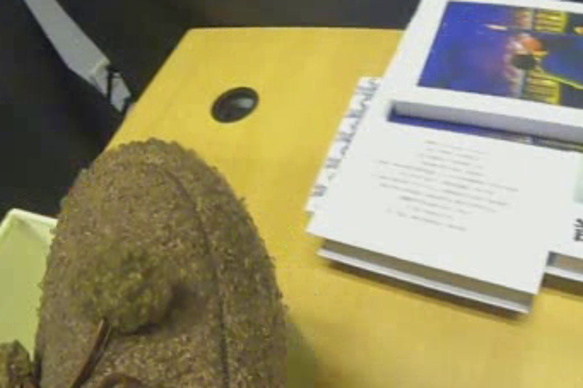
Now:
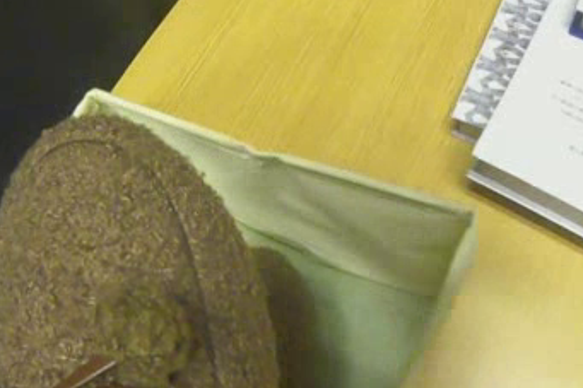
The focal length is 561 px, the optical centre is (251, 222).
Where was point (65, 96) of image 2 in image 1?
hidden
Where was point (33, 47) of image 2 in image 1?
[0, 196]
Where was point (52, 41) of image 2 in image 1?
[16, 191]
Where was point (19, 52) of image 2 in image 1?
out of view
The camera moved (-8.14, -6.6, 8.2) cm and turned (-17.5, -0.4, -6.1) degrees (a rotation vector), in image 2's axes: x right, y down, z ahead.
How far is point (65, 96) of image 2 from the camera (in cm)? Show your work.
In image 1: hidden, so can't triangulate
Estimated depth ≈ 89.5 cm
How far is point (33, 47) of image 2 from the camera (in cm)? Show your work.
In image 1: (0, 196)
Lens distortion: too large to triangulate
Estimated depth ≈ 79.5 cm
